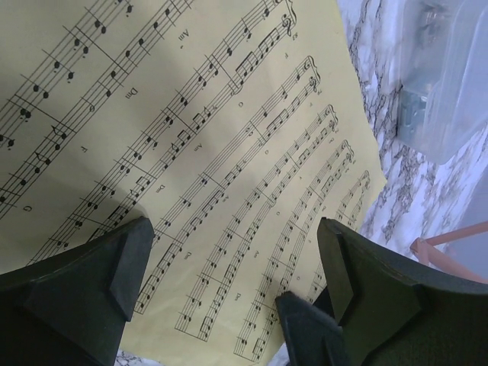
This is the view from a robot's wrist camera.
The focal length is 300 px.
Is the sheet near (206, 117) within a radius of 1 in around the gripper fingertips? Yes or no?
No.
